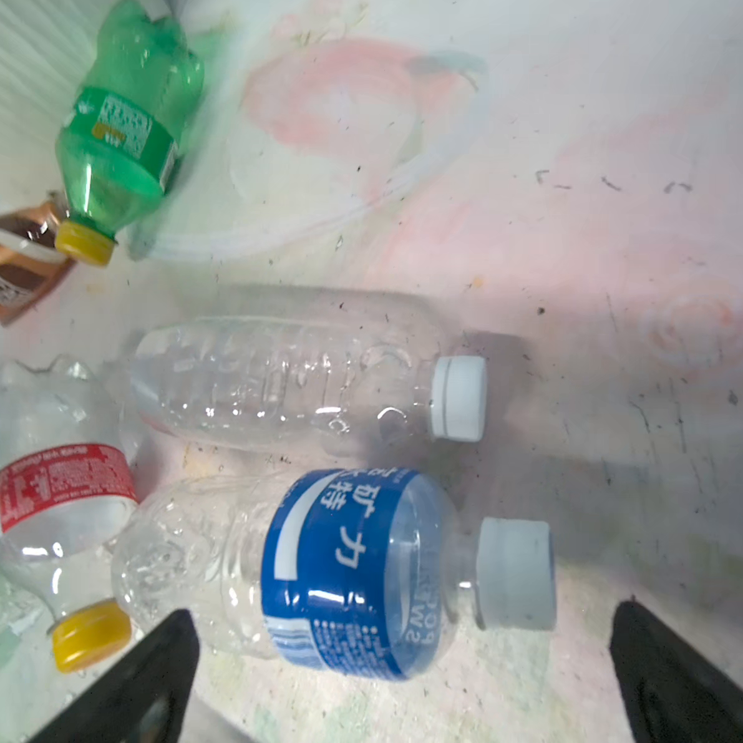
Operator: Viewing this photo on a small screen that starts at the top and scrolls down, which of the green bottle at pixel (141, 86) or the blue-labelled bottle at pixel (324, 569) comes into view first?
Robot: The green bottle
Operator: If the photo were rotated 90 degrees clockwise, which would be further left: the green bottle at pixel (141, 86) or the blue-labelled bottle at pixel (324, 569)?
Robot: The blue-labelled bottle
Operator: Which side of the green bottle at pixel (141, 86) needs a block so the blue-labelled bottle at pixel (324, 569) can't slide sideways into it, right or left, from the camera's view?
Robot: Right
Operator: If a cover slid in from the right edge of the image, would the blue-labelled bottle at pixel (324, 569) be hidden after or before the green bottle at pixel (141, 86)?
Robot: Before
